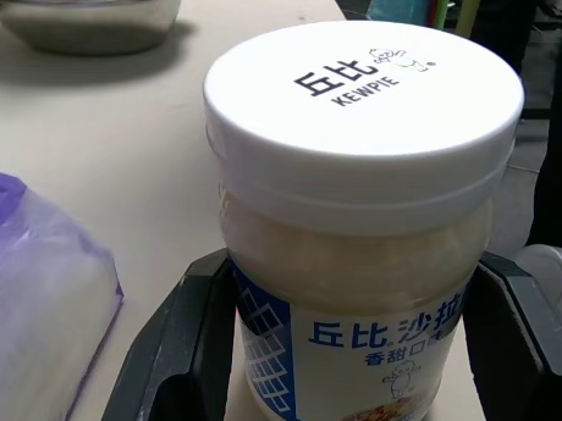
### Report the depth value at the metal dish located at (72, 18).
31.5 cm

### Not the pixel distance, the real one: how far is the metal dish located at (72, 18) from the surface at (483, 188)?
31.3 cm

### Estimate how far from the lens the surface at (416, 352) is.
9.0 cm

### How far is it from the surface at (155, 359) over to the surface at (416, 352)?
4.8 cm

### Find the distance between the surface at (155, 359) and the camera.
7.2 cm

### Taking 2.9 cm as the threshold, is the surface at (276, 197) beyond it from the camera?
Yes

